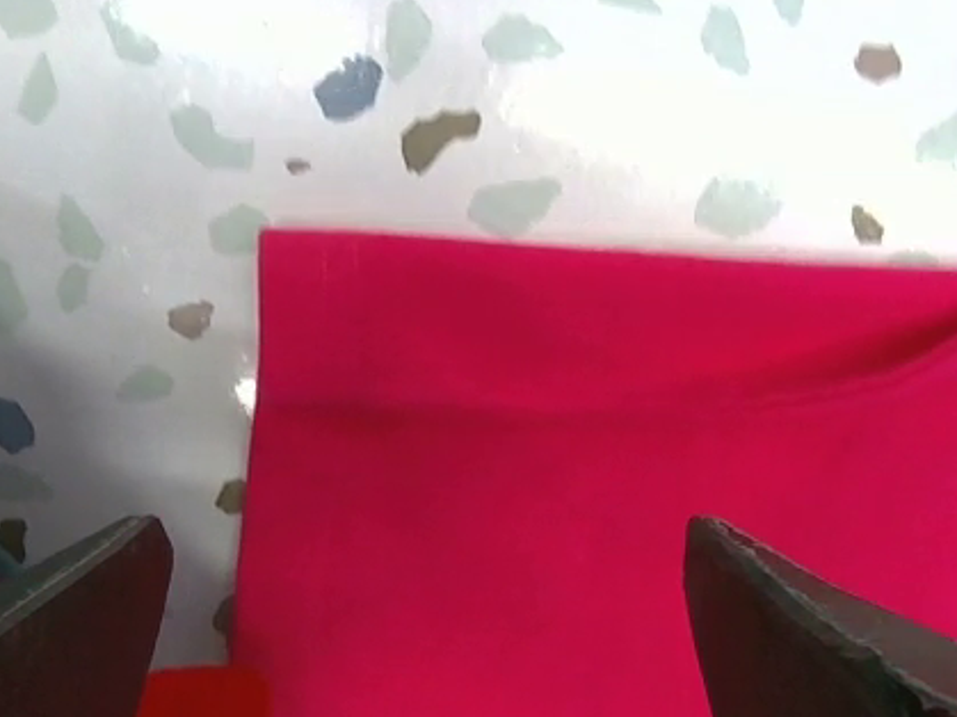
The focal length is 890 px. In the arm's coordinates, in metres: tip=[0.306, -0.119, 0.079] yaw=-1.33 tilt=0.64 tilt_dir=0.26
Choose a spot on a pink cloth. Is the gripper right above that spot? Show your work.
Pink cloth: pixel (494, 428)
Where the gripper would land: (436, 437)
Gap right in the image ~ 0.014 m
Gap up in the image ~ 0.002 m
Image right, in the arm's axes = (cos(yaw), sin(yaw)) = (cos(-1.33), sin(-1.33)) = (0.238, -0.971)
Image up, in the arm's axes = (-sin(yaw), cos(yaw)) = (0.971, 0.238)
Move = gap right * image right + gap up * image up = 0.014 * (0.238, -0.971) + 0.002 * (0.971, 0.238) = (0.005, -0.013) m
New position = tip + move = (0.306, -0.119) + (0.005, -0.013) = (0.311, -0.132) m
Distance to move = sqrt(0.005**2 + (-0.013)**2) = 0.014 m
Lined up (within 0.02 m)? 0.014 < 0.02, so yes
